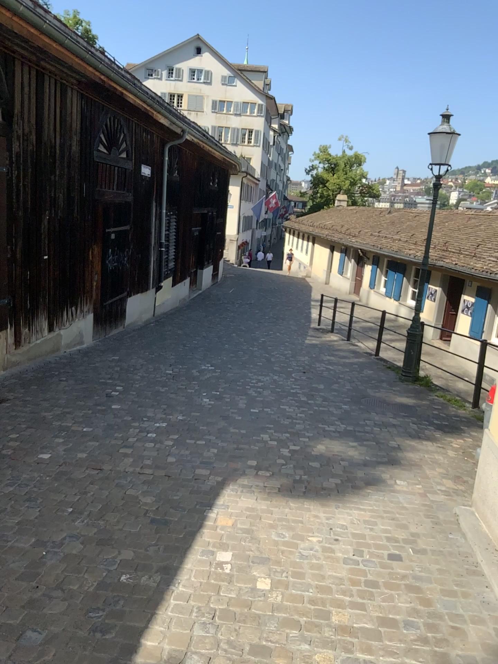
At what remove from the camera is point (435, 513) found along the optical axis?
381cm

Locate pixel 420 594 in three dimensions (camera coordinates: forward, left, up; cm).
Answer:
(276, -85, -131)

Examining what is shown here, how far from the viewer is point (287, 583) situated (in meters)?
2.78

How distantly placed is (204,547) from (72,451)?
6.03 ft

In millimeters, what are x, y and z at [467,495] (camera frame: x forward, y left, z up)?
(4250, -1660, -1266)

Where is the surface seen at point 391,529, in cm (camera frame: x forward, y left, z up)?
(348, -89, -125)

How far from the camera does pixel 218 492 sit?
12.7 ft

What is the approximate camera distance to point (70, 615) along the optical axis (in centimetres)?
244

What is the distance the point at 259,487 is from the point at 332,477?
66 cm

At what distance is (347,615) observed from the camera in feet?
8.37

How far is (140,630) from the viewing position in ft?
7.78

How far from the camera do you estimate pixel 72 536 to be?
3.12 metres

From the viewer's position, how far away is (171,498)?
3734 mm

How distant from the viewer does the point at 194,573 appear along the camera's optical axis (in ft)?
9.27

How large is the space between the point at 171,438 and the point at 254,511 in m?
1.57
